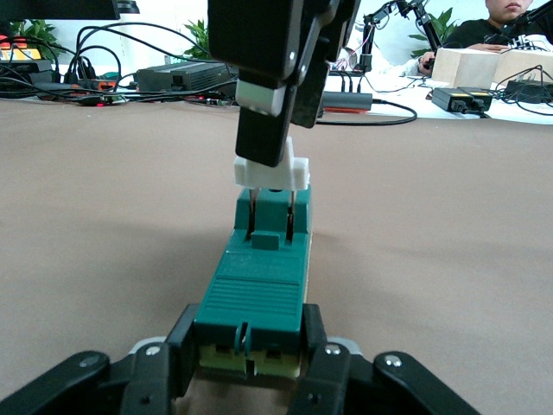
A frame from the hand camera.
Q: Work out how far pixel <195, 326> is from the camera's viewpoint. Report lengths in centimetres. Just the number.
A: 13.4
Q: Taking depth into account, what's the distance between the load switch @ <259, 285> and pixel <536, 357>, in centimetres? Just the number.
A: 13.2
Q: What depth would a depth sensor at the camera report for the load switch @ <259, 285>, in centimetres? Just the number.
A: 14.9
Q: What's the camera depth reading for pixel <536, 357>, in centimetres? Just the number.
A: 15.4
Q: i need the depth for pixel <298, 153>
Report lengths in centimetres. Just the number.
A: 40.1
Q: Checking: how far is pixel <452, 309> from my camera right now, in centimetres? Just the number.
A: 18.0
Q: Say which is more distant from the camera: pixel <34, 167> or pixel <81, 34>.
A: pixel <81, 34>
